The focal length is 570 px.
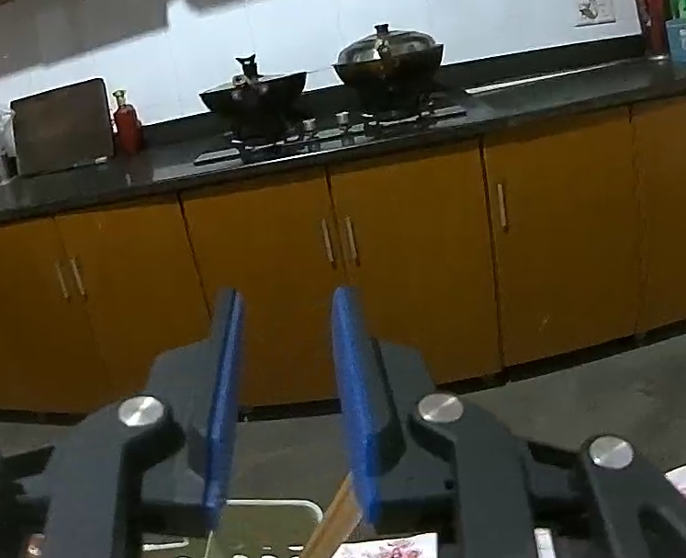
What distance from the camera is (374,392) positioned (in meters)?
0.085

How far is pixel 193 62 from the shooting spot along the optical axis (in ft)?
5.921

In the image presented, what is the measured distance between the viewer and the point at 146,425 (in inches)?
2.96

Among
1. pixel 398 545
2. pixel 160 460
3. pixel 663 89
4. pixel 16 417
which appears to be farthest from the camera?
pixel 16 417

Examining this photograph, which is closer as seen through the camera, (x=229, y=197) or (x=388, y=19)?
(x=229, y=197)

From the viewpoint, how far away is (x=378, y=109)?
1.570 meters

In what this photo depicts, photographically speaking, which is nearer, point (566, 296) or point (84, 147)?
point (566, 296)

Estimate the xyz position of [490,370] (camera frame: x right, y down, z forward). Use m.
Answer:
(0.424, 0.274, 1.581)

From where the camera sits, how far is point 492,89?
170.3cm

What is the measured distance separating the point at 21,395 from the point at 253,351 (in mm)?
871

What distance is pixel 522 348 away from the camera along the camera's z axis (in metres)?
1.552

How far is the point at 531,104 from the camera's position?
1372 mm

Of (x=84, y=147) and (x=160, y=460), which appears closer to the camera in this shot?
(x=160, y=460)

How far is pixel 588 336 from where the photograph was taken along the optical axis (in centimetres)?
153.8

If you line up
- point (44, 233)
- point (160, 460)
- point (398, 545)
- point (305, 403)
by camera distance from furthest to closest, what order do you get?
1. point (305, 403)
2. point (44, 233)
3. point (398, 545)
4. point (160, 460)

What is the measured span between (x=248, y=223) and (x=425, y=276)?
47.6 cm

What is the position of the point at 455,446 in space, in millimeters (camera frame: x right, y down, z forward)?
(15, 22, 72)

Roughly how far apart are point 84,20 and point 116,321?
1123mm

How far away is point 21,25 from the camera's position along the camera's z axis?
5.765 feet

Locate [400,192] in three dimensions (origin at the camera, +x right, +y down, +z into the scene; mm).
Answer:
(144, -210, 1379)

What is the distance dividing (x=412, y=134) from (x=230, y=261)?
0.567 m

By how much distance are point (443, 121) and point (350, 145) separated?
0.245 m

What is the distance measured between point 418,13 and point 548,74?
50.7 centimetres
